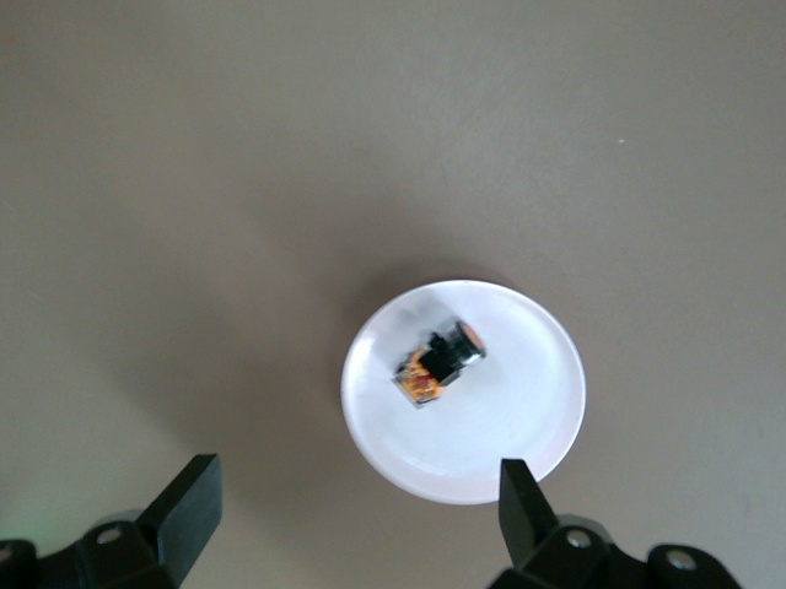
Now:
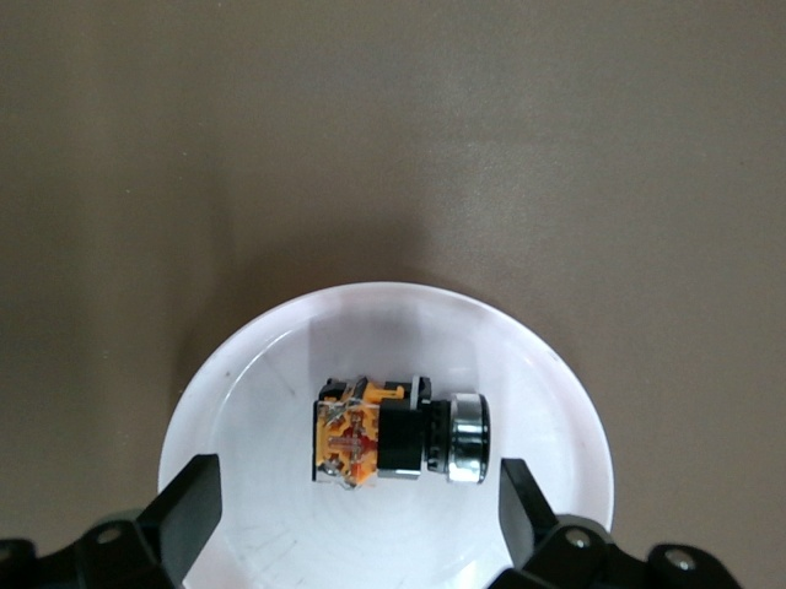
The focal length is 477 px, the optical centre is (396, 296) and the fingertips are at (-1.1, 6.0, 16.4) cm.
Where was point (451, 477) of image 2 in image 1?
[469, 365]
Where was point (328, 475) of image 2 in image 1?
[423, 402]
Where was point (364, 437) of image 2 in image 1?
[424, 376]
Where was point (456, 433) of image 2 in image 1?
[455, 348]
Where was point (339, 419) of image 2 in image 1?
[409, 377]
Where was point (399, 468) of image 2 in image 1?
[446, 376]
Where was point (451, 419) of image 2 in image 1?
[449, 342]
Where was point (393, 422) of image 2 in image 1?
[429, 361]
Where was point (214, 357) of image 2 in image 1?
[347, 393]
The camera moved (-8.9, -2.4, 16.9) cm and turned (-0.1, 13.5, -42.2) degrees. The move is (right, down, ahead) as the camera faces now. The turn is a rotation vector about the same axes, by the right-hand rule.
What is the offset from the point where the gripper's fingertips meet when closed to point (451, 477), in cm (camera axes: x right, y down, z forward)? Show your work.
Same point in image 1: (469, 365)
Lens distortion: small
Corrected for the turn = (469, 365) rotated by (0.1, -13.5, 42.2) degrees = (301, 356)
Shift in x = 301 - 451 = -150 px
Pixels from centre = 301 - 396 = -95 px
Depth = (focal length * move right - pixels from centre * move ahead) / shift = (477 * (-8.9) - (-95) * 16.9) / (-150) = (-4245.3 - (-1605.5)) / (-150) = -2639.8 / (-150) = 17.6 cm
Right of the camera = (x - centre x) * depth / focal length = (451 - 396) * 17.6 / 477 = 2.0 cm
Down from the camera = (y - centre y) * depth / focal length = (477 - 296) * 17.6 / 477 = 6.7 cm
From the fingertips = (right, down, depth) - fingertips = (2.0, 6.7, 17.6) - (-1.1, 6.0, 16.4) = (3.1, 0.7, 1.2) cm
Between the fingers? maybe
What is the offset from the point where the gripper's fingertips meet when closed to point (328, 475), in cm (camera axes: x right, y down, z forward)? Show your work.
Same point in image 1: (423, 402)
Lens distortion: small
Corrected for the turn = (423, 402) rotated by (0.1, -13.5, 42.2) degrees = (238, 354)
Shift in y = 354 - 475 = -121 px
Pixels from centre = 354 - 296 = 58 px
Depth = (focal length * move down - pixels from centre * move ahead) / shift = (477 * (-2.4) - 58 * 16.9) / (-121) = (-1144.8 - 980.2) / (-121) = -2125 / (-121) = 17.6 cm
Right of the camera = (x - centre x) * depth / focal length = (328 - 396) * 17.6 / 477 = -2.5 cm
Down from the camera = (y - centre y) * depth / focal length = (475 - 296) * 17.6 / 477 = 6.6 cm
From the fingertips = (right, down, depth) - fingertips = (-2.5, 6.6, 17.6) - (-1.1, 6.0, 16.4) = (-1.4, 0.6, 1.2) cm
Between the fingers? maybe
